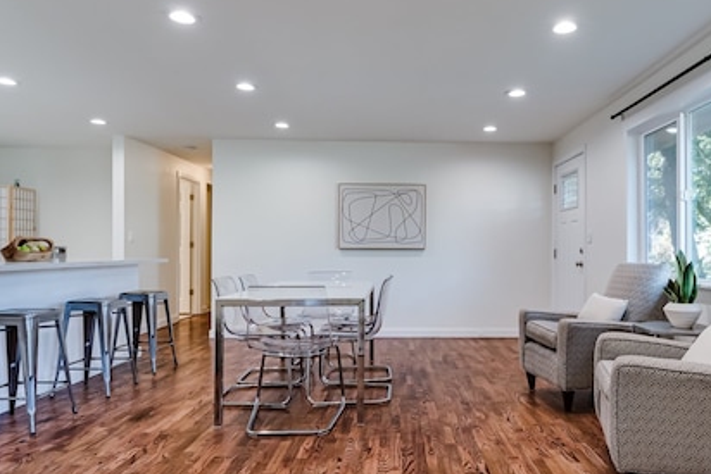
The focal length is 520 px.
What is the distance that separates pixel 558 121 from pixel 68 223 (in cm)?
608

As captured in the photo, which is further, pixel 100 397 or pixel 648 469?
pixel 100 397

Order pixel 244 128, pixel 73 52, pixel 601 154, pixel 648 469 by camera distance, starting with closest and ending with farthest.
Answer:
pixel 648 469, pixel 73 52, pixel 601 154, pixel 244 128

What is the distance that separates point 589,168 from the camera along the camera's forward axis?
4.83 metres

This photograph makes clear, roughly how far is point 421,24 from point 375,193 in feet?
10.5

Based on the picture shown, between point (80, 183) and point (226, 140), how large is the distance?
222cm

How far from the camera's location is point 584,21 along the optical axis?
2852mm

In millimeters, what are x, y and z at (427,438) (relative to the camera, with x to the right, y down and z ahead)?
(387, 1073, 2706)

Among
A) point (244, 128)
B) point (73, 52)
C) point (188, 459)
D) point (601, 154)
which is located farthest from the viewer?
point (244, 128)

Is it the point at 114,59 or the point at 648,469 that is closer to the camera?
the point at 648,469

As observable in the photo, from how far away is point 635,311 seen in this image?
318cm

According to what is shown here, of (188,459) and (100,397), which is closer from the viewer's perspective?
(188,459)

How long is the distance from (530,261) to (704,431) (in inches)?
173

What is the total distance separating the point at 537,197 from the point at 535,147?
601 mm

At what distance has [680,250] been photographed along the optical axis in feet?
10.8

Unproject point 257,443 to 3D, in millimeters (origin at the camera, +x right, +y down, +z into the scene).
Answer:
(-486, 1070, 2746)

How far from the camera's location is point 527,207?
6.04 metres

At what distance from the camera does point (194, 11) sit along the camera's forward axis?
9.92ft

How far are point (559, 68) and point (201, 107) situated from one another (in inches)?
125

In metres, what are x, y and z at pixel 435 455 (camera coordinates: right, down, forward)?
(0.40, 1.06, 2.46)

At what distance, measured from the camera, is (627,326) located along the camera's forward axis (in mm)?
2894

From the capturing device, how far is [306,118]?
525 cm

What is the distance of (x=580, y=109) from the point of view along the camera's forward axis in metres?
4.60
